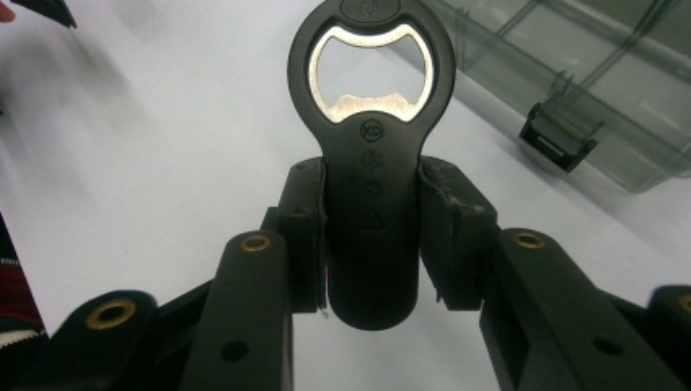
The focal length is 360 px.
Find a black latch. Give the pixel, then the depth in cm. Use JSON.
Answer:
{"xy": [559, 134], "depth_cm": 13.9}

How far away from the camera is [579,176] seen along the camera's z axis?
0.155 m

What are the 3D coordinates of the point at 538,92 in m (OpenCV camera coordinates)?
(0.081, -0.043, 0.146)

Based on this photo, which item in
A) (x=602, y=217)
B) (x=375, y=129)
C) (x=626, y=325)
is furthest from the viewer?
(x=602, y=217)

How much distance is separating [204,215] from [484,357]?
0.160m

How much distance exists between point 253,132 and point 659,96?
0.201 metres

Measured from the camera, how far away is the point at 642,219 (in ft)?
0.474

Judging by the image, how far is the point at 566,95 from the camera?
130 millimetres

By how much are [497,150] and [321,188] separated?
0.384 ft

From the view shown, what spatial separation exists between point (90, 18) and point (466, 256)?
35.9 centimetres

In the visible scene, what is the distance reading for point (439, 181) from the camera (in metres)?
0.081

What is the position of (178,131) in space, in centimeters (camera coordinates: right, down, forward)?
(-10.8, -4.1, 22.8)

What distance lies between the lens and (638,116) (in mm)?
156

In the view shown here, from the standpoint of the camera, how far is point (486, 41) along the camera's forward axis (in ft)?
0.501

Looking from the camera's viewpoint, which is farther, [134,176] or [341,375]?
[134,176]

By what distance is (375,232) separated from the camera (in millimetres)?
86

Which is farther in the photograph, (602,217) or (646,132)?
(602,217)

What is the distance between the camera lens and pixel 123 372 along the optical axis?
0.047m
